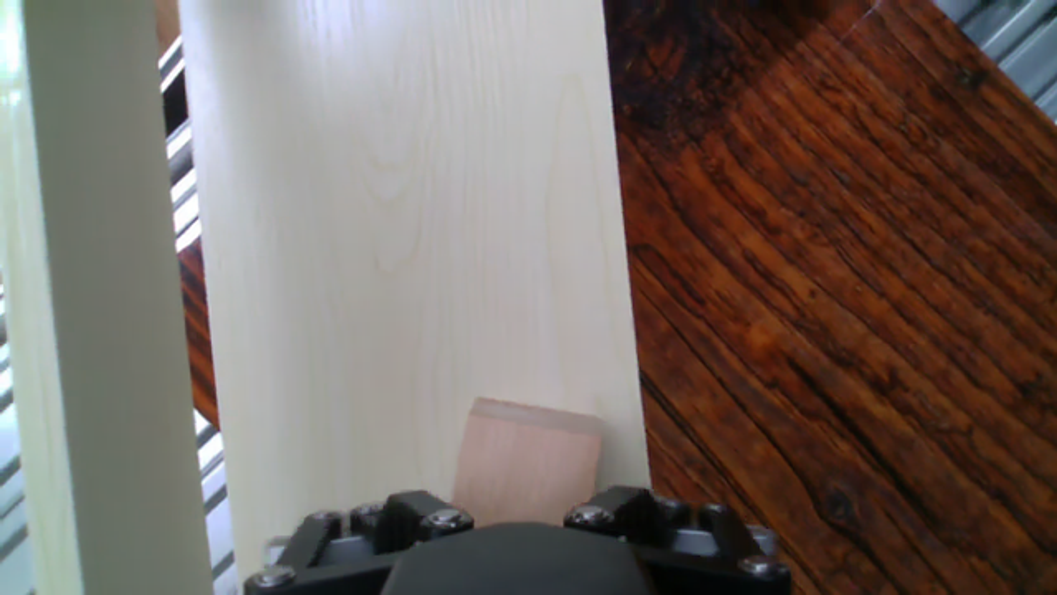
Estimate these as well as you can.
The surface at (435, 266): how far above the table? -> around 262 mm
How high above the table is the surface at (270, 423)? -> around 263 mm
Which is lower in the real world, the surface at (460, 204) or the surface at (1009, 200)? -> the surface at (1009, 200)
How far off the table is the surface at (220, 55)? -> around 259 mm
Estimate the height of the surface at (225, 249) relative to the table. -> around 261 mm
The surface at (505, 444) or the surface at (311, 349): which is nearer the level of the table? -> the surface at (311, 349)
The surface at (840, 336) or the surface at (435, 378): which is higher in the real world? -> the surface at (435, 378)
